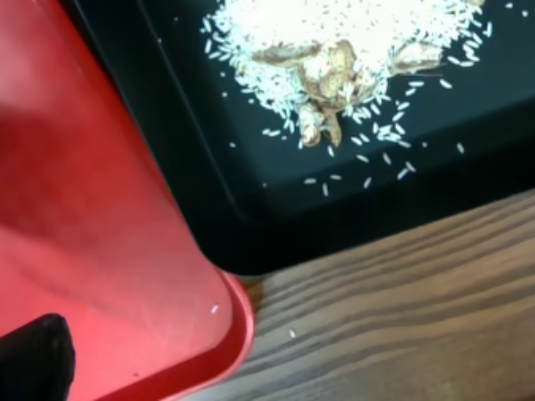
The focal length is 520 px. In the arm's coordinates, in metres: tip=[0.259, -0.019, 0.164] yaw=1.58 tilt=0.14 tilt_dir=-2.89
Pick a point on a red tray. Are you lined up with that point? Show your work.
Red tray: pixel (40, 230)
Going straight down, the gripper lands at: (331, 125)
Gap right in the picture ≈ -0.165 m
Gap up in the picture ≈ -0.065 m
Picture right, in the arm's axes = (cos(yaw), sin(yaw)) = (cos(1.58), sin(1.58)) = (-0.009, 1.000)
Picture up, in the arm's axes = (-sin(yaw), cos(yaw)) = (-1.000, -0.009)
Move = gap right × picture right + gap up × picture up = -0.165 × (-0.009, 1.000) + (-0.065) × (-1.000, -0.009) = (0.066, -0.164) m
Goal = tip + move = (0.259, -0.019) + (0.066, -0.164) = (0.325, -0.183) m
Distance to move = √(0.066² + (-0.164)²) = 0.177 m
Lined up (within 0.02 m)? 0.177 ≥ 0.02, so no
